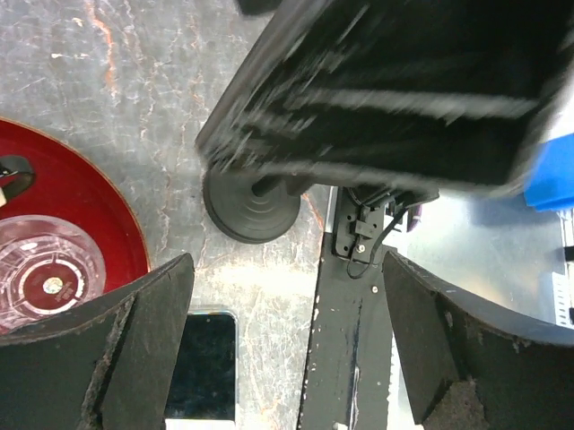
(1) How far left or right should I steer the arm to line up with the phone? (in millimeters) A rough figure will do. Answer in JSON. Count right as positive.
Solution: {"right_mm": -82}
